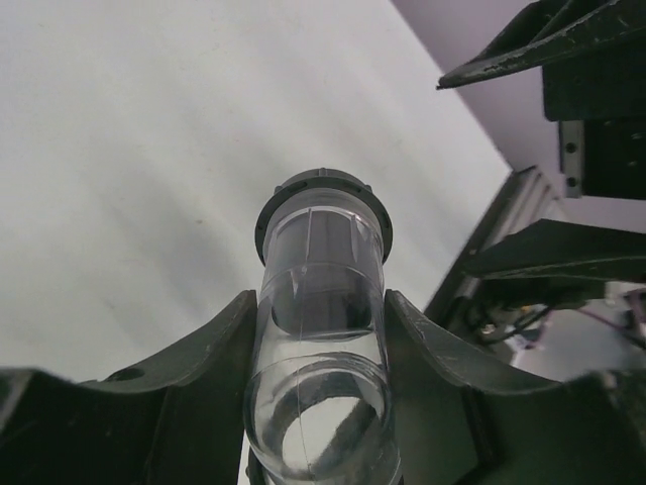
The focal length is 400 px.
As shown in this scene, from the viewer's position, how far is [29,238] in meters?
0.288

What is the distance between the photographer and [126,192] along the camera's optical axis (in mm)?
337

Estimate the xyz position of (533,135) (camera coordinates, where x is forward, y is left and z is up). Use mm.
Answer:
(735, -380, 207)

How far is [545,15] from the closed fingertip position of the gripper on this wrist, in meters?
0.159

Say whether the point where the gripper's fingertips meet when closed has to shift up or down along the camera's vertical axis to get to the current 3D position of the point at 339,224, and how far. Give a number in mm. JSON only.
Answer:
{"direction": "up", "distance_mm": 26}

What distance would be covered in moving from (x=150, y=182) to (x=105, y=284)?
0.326ft

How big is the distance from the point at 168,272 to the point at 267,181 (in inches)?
5.69

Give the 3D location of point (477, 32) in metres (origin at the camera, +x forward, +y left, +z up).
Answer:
(0.679, -0.256, 0.371)

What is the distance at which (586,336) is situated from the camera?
0.688 m

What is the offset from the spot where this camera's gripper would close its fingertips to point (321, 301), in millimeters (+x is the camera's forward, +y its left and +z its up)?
(-25, 1, 0)

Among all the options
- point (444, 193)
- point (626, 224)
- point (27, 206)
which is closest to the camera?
point (27, 206)

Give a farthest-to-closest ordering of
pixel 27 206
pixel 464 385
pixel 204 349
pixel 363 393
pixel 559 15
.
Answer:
pixel 27 206 > pixel 559 15 > pixel 363 393 > pixel 204 349 > pixel 464 385

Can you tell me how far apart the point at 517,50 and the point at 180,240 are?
0.295m

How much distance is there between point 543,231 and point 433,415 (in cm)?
16.2

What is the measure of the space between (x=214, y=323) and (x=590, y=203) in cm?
83.8

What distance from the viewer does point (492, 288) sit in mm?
548

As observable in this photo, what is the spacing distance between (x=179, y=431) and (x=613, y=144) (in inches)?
9.38

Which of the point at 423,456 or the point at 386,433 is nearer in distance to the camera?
the point at 423,456

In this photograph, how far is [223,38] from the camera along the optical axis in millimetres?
445

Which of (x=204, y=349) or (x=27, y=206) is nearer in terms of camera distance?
(x=204, y=349)

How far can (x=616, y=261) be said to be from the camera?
17.7cm

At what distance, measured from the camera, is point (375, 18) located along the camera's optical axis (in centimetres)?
62.4

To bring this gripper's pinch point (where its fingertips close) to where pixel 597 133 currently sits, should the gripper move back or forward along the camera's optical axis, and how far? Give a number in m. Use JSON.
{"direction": "forward", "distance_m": 0.058}

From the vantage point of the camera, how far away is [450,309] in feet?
1.699

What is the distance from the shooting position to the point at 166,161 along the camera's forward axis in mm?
365

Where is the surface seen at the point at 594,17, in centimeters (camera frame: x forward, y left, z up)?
(14.1, -9.5, 8.3)

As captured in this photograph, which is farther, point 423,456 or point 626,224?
point 626,224
